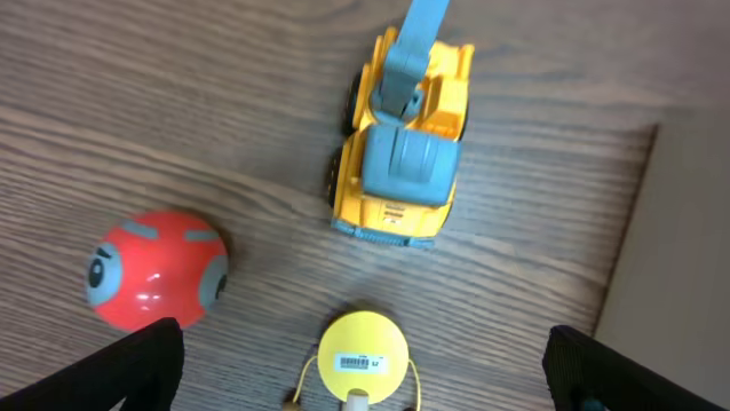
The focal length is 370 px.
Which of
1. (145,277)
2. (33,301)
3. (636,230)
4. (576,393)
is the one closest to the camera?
(576,393)

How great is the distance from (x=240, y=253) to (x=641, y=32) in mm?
286

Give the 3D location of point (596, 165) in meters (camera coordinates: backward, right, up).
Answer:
(-0.230, 0.145, 0.025)

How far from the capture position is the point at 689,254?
0.596ft

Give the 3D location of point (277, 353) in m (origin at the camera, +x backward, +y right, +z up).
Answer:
(-0.209, -0.049, -0.083)

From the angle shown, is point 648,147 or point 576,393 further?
point 648,147

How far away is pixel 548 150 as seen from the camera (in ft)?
0.748

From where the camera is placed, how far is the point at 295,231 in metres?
0.213

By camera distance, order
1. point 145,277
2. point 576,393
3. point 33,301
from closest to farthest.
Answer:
point 576,393, point 145,277, point 33,301

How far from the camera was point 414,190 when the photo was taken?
15.3 centimetres

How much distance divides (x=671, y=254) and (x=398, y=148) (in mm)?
160

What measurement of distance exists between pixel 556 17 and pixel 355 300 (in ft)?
0.708

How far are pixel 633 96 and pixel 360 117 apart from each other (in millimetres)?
185

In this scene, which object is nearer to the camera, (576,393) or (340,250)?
(576,393)

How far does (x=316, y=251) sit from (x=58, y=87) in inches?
6.70

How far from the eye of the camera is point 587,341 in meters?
0.080

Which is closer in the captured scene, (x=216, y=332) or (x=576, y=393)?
(x=576, y=393)

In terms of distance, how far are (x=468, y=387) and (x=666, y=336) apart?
10.4 centimetres

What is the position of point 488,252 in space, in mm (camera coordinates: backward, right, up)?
(-222, 73, -28)

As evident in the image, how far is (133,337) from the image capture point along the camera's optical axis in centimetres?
7.9

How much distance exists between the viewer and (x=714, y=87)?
0.240 m

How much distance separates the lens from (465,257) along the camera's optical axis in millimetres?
220

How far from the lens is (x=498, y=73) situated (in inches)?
8.97
